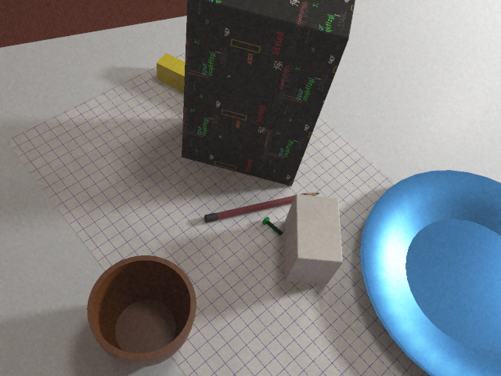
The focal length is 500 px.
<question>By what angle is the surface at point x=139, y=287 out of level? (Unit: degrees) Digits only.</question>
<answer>76</answer>
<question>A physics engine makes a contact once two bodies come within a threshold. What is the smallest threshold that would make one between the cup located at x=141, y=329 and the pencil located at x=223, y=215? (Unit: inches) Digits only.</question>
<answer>2.9</answer>
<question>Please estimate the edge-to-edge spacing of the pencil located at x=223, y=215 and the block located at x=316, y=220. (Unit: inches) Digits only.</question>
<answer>0.5</answer>
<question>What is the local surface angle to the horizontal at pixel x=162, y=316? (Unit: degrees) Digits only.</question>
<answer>0</answer>
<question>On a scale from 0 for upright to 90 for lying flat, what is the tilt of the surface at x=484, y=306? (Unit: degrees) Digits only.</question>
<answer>90</answer>
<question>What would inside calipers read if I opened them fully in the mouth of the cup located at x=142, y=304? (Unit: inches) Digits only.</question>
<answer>2.5</answer>
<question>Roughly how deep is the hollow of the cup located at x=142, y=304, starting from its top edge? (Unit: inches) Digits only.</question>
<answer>2.2</answer>
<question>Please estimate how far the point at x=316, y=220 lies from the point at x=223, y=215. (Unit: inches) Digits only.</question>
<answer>3.4</answer>
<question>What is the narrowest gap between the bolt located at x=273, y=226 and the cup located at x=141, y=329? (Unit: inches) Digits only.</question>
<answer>4.1</answer>
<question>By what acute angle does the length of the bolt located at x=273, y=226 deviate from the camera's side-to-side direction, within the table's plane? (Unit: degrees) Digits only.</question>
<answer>41</answer>
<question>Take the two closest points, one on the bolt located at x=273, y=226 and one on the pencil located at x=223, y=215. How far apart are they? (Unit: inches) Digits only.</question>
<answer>0.3</answer>
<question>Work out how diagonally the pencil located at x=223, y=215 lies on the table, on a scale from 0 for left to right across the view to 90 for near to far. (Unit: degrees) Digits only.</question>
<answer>19</answer>
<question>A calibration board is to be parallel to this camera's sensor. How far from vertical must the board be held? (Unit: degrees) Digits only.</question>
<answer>57</answer>
